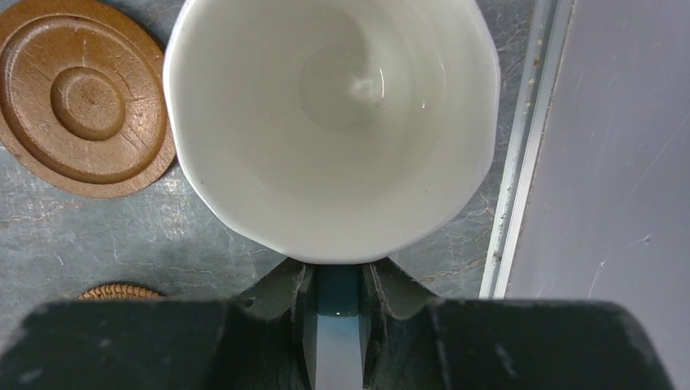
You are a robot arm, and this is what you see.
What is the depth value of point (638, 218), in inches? Estimated at 6.9 inches.
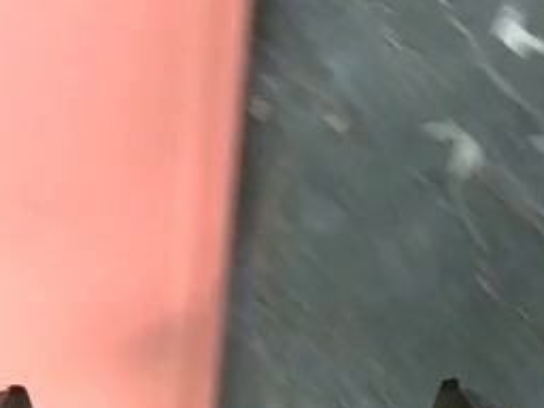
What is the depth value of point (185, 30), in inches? Estimated at 6.9 inches.
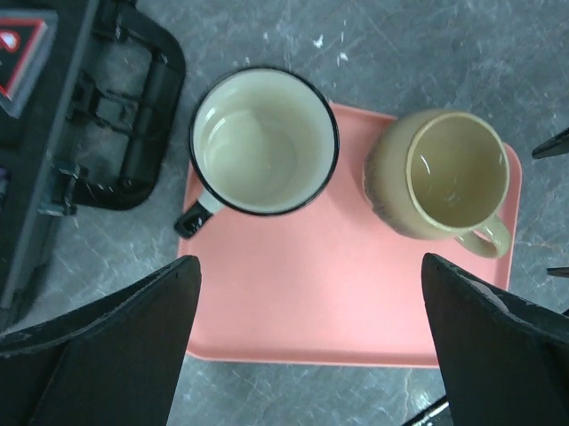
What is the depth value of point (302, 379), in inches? Estimated at 13.2 inches.
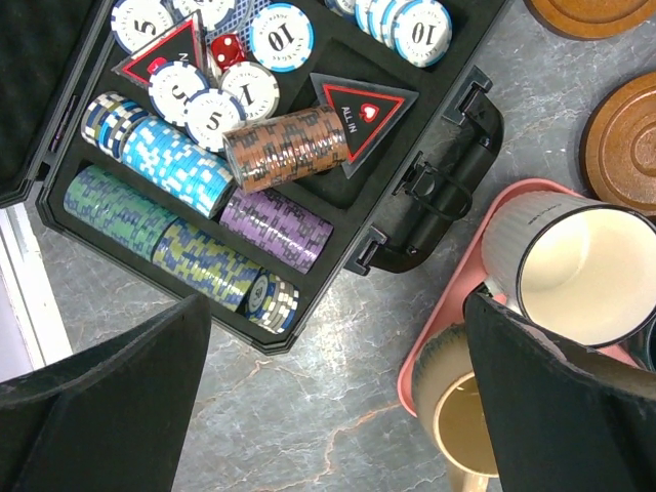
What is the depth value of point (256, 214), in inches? Estimated at 11.4 inches.
